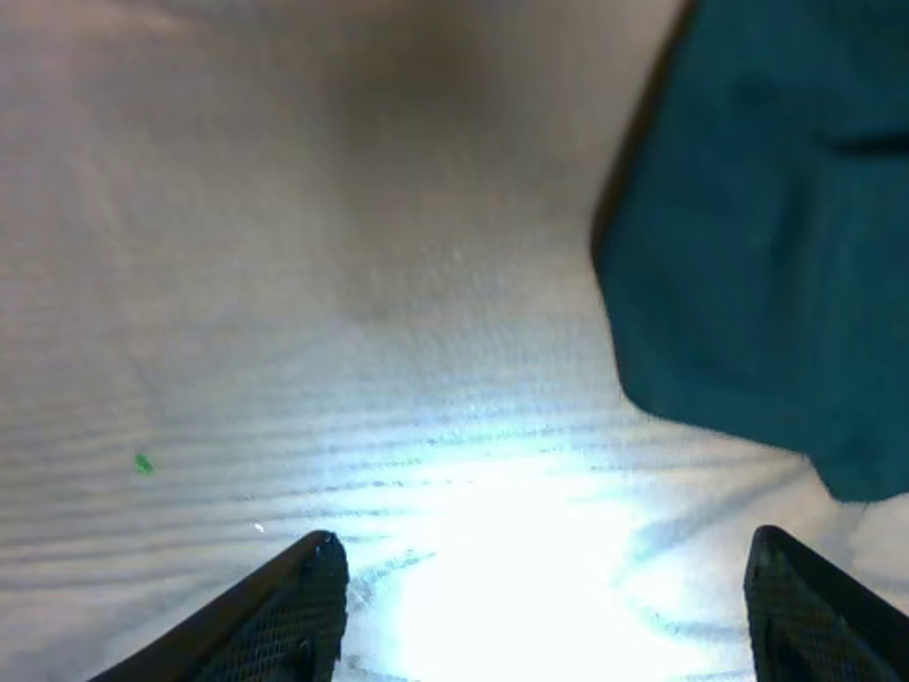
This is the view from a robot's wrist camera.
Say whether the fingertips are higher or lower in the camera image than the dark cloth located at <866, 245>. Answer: Lower.
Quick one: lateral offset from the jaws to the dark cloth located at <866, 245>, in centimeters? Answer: Right: 11.9 cm.
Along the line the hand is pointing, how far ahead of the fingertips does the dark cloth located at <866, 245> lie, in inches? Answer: 5.5 in.
